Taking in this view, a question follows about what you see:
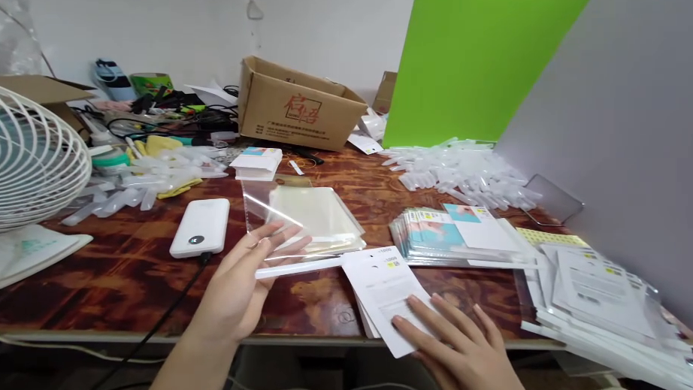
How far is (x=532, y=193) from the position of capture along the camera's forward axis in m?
0.578

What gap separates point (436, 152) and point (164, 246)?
72.4cm

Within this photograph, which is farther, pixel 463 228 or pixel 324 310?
pixel 463 228

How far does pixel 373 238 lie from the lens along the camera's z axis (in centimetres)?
42.4

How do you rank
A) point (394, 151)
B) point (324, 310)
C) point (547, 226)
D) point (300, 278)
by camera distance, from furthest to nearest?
point (394, 151), point (547, 226), point (300, 278), point (324, 310)

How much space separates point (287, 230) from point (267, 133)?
458 mm

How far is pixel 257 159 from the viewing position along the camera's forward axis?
577 millimetres

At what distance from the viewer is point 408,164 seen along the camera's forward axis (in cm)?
68.7

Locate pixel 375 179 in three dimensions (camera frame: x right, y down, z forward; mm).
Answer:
(73, -52, 610)

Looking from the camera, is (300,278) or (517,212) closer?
(300,278)

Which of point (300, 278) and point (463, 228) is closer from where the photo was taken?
point (300, 278)

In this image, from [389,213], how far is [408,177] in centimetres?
18.6

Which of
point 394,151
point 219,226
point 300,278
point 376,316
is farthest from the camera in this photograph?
point 394,151

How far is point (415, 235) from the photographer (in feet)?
1.285

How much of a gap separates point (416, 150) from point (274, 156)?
42.6cm

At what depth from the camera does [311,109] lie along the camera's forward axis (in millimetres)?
591

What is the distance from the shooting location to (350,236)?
1.201ft

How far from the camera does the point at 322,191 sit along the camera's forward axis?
0.475m

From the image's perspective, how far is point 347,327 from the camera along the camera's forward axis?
28.9 centimetres

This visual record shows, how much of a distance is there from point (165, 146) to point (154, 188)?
168 millimetres

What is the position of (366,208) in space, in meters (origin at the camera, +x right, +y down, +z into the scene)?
(0.041, 0.038, 0.501)

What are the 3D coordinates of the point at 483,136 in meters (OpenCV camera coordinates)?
(0.415, -0.238, 0.728)

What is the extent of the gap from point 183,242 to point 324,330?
25.5cm
